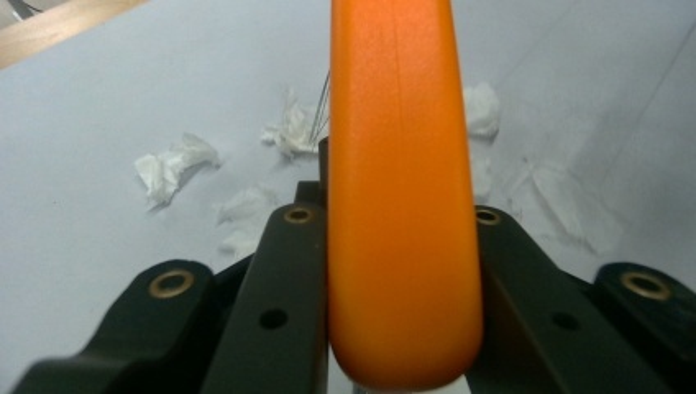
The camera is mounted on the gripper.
camera range to the spot at [475, 71]:
0.276 metres.
the spot at [255, 50] or the spot at [225, 256] farther away:
The spot at [255, 50].
measured distance the spot at [578, 186] to the spot at [123, 137]:
0.294 metres.
the spot at [255, 50] / the spot at [12, 230] distance:
0.199 metres.
depth at the spot at [0, 212]:
0.205 metres.
true distance the spot at [0, 212] to the spot at [475, 71]:
0.326 metres.
range to the spot at [578, 186]:
0.217 metres.
the spot at [12, 230] distance from viewpoint:
0.200 metres.
